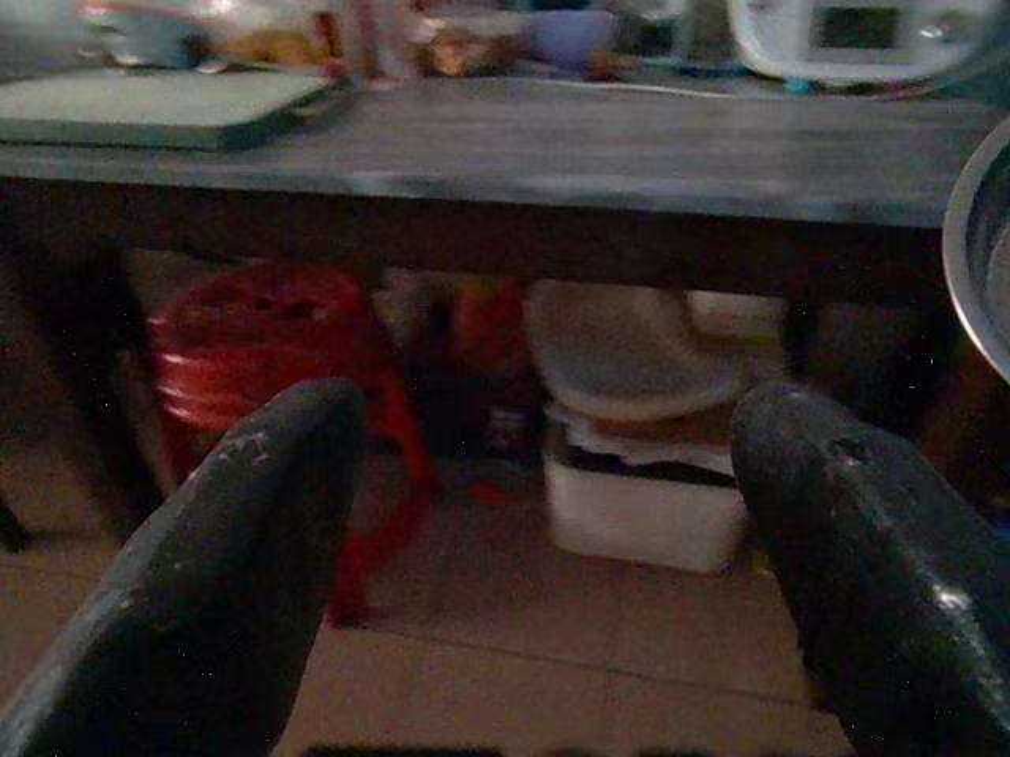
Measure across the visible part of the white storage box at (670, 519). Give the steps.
Physical size ≈ 29.6 cm
Opposite edges: (546, 482), (740, 540)
Apparent size = √((740 − 546)² + (540 − 482)²) = 202 px
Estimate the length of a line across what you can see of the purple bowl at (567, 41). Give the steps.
Physical size ≈ 10.9 cm
Opposite edges: (531, 41), (613, 41)
Apparent size = 613 − 531 = 82 px
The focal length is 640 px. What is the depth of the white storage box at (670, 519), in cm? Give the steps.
Distance = focal length × physical size ÷ apparent size = 640 × 29.6 ÷ 202 = 93.8 cm
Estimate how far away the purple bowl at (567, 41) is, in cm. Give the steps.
Distance = focal length × physical size ÷ apparent size = 640 × 10.9 ÷ 82 = 85.1 cm
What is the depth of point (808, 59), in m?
0.716
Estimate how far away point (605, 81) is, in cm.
77.5
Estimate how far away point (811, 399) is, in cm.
8.7
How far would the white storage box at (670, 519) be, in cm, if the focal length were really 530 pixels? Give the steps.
Distance = focal length × physical size ÷ apparent size = 530 × 29.6 ÷ 202 = 77.7 cm
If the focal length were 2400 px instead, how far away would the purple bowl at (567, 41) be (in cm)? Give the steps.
Distance = focal length × physical size ÷ apparent size = 2400 × 10.9 ÷ 82 = 319.0 cm
